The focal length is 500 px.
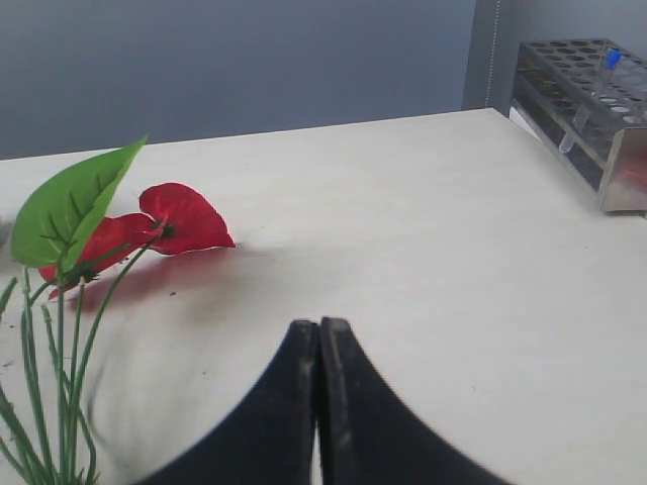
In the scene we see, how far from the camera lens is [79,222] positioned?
0.988ft

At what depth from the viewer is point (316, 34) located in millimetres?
942

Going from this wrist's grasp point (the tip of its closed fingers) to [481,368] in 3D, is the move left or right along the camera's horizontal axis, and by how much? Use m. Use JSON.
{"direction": "right", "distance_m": 0.108}

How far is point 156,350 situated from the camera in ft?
1.210

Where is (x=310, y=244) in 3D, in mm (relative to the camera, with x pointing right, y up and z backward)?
(-11, -21, -473)

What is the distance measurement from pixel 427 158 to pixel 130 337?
15.55 inches

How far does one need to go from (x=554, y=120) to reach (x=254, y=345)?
1.447 ft

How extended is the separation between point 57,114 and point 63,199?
72.6cm

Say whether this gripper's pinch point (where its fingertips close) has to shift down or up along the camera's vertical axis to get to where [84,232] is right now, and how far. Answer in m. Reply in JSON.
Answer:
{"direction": "up", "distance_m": 0.025}

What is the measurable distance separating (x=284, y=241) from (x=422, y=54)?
683 millimetres

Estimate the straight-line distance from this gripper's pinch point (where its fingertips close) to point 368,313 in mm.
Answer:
274

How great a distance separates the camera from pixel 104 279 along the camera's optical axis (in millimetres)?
440

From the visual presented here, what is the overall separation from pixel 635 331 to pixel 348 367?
349mm

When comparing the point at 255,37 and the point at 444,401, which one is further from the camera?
the point at 255,37

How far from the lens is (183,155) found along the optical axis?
65.8 centimetres

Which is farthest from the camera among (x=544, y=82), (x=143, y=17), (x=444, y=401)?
(x=143, y=17)

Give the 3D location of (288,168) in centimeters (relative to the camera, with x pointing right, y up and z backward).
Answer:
(-4.1, 6.6, -61.1)

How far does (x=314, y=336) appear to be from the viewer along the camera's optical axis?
0.104 meters

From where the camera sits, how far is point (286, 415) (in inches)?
2.98

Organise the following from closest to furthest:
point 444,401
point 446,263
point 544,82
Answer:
point 444,401, point 446,263, point 544,82

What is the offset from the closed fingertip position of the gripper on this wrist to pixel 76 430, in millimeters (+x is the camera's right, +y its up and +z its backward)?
(-144, -91, -175)

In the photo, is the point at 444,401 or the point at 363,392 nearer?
the point at 363,392

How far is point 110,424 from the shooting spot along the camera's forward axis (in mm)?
317

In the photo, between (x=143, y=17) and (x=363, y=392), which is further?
(x=143, y=17)

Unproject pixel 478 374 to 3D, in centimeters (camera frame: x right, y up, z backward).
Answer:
(10.4, -10.2, -33.5)

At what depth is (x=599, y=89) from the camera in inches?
20.26

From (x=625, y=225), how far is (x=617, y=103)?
118mm
